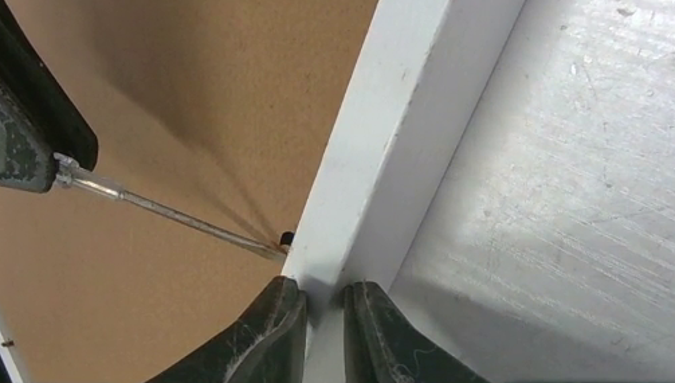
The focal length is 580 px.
Query: How much deeper does point 412,268 sit in the image than point 628,258? I need it in millimeters. Number only.
Result: 39
Query: How much deeper does point 177,327 sit in the image than point 568,242? I need it in millimeters. Number only.
Result: 91
Query: How much deeper does point 330,285 sit in the image than point 636,376? I need it in millimeters. Number only.
Result: 25
Query: Please tell me the depth of point 546,106 as seen from the camera. I need it in millimeters. Number only.
Result: 127
Query: Compute the norm of the vector from point 330,285 to point 177,327. I need it in millimeters. Number only.
Result: 99
Query: how far is it point 546,106 to point 412,268
I need it in millimeters. Number only.
Result: 55
